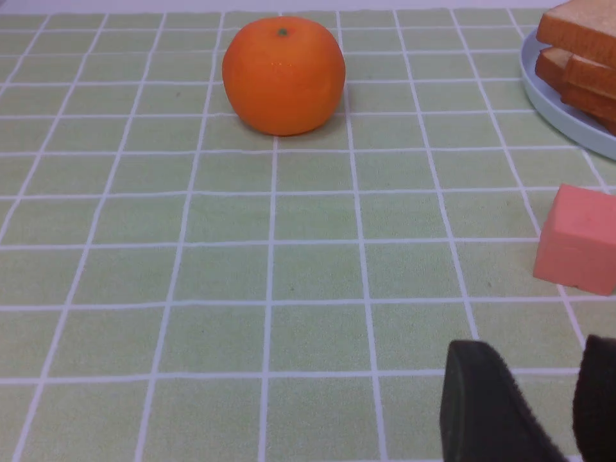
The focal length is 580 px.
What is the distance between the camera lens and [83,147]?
35.0 cm

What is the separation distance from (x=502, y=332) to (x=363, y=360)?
0.064 metres

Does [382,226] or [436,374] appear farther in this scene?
[382,226]

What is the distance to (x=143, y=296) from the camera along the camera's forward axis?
0.890ft

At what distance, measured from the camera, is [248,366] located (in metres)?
0.245

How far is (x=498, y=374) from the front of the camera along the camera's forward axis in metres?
0.100

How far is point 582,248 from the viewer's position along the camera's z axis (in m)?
0.258

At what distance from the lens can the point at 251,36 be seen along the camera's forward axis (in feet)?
1.090

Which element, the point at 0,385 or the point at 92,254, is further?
the point at 92,254

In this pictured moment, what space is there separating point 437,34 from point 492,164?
16.0 centimetres

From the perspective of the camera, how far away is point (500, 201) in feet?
1.042

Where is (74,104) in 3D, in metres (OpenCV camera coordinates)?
(-0.152, -0.083, 0.382)

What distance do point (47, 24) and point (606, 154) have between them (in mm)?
414

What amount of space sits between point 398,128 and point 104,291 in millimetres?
201

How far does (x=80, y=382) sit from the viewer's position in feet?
0.787

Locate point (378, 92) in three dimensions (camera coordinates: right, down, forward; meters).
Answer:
(0.048, -0.094, 0.393)

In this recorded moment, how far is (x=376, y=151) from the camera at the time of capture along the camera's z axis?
349 millimetres

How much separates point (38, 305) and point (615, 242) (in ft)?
0.850

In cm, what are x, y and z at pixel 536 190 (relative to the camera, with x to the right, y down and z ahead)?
(12.8, -2.3, 32.4)

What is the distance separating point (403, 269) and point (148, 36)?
0.944ft

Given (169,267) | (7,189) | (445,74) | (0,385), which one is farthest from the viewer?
(445,74)

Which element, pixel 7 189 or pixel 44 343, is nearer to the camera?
pixel 44 343

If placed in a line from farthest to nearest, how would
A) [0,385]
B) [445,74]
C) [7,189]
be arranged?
[445,74] → [7,189] → [0,385]
